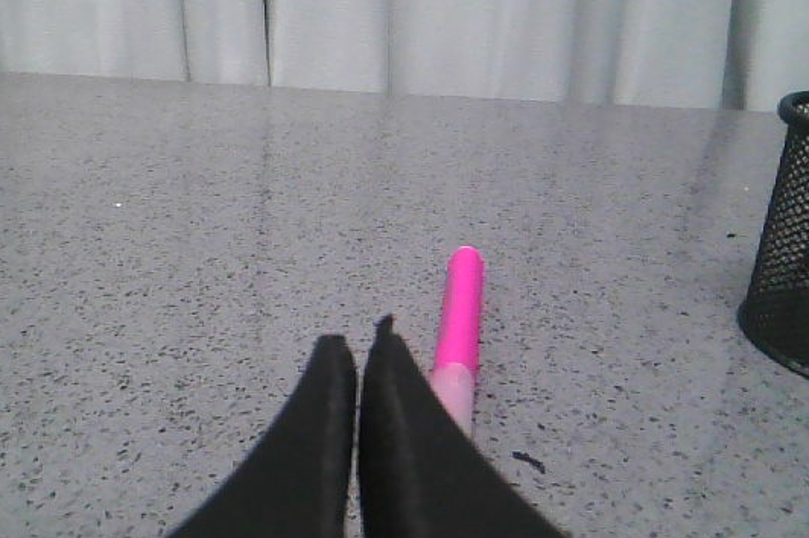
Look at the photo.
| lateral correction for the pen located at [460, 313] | right |
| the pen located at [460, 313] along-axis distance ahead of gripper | 16.0 centimetres |
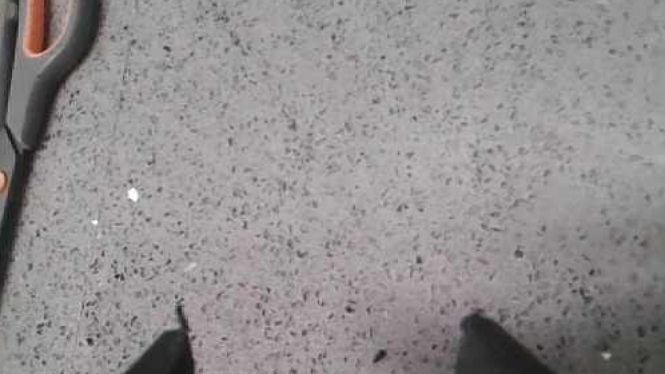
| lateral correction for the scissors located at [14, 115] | left |
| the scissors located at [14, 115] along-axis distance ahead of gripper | 16.9 centimetres |
